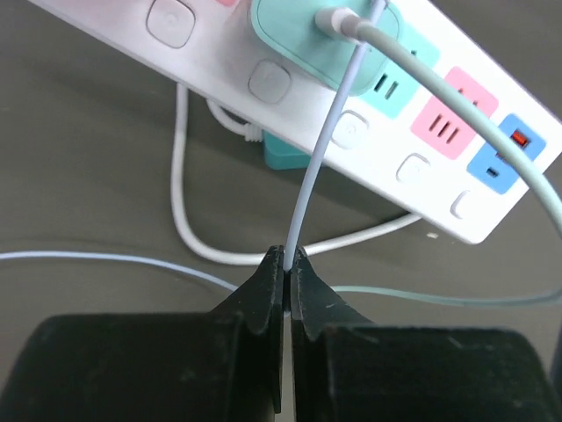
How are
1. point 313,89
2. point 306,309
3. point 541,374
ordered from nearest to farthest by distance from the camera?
point 541,374, point 306,309, point 313,89

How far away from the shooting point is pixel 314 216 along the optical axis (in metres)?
0.25

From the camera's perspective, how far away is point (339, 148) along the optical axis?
0.511 ft

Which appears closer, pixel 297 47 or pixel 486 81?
pixel 297 47

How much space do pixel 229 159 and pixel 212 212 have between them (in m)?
0.04

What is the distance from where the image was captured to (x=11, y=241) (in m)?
0.22

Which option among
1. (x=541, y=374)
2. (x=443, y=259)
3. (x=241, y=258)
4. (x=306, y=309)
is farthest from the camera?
(x=443, y=259)

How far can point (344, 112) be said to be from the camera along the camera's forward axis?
0.490 ft

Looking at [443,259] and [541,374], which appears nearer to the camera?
[541,374]

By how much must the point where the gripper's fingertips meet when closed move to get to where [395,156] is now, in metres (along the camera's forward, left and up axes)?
(0.015, -0.052, 0.045)

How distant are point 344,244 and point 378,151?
0.324 feet

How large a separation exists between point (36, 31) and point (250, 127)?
17.0 centimetres

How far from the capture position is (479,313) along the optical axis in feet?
0.82

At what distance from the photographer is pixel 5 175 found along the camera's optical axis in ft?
0.75

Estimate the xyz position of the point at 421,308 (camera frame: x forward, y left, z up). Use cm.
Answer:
(24.7, -9.9, -7.0)

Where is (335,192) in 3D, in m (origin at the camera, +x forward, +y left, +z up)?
(0.252, -0.037, 0.014)

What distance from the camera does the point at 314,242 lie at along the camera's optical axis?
245mm

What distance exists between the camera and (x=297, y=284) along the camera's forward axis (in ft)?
0.33

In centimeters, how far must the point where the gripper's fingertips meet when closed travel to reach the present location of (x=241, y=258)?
8.8

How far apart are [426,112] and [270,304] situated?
120 millimetres

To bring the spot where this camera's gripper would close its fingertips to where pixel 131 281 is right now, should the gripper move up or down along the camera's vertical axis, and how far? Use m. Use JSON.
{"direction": "down", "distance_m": 0.027}

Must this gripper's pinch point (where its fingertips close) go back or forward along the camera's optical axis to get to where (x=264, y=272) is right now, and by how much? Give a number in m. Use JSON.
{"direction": "back", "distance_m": 0.037}

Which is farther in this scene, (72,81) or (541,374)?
(72,81)

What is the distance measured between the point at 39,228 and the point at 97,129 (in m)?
0.08

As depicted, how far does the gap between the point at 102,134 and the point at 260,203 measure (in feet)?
0.40

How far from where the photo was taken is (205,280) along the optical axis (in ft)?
0.76

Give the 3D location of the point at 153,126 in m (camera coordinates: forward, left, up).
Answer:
(0.244, 0.094, 0.061)
